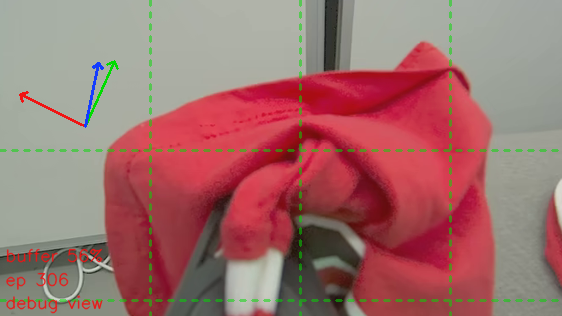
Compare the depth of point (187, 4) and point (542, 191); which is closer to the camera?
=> That would be point (542, 191).
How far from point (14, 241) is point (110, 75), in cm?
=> Best guess: 39.8 cm.
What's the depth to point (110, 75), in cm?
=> Approximately 65.6 cm.
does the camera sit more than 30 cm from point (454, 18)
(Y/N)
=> Y.
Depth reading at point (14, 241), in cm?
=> 76.3 cm, roughly.
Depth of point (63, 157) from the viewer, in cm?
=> Depth: 70.3 cm.
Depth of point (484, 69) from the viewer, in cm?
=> Estimated at 77.5 cm.
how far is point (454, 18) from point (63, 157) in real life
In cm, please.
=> I'd say 71.0 cm.
